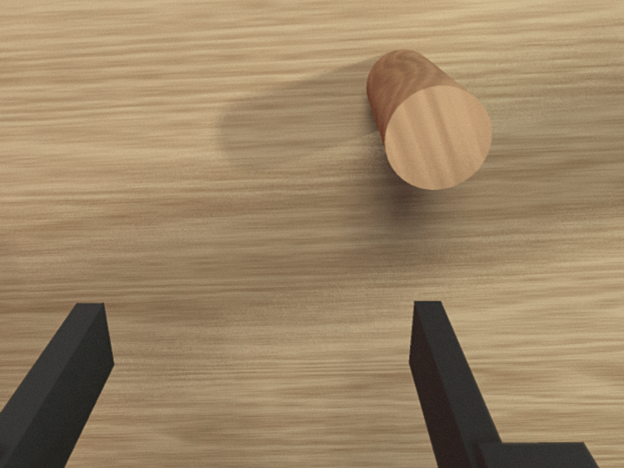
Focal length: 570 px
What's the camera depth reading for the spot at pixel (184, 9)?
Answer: roughly 18.7 cm
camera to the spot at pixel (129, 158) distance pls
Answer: roughly 20.9 cm
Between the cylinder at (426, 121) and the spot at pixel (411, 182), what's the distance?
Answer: roughly 1.5 cm
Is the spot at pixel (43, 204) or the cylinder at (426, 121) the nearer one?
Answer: the cylinder at (426, 121)
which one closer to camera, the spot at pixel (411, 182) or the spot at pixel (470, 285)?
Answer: the spot at pixel (411, 182)
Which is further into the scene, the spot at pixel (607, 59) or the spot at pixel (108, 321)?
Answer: the spot at pixel (108, 321)
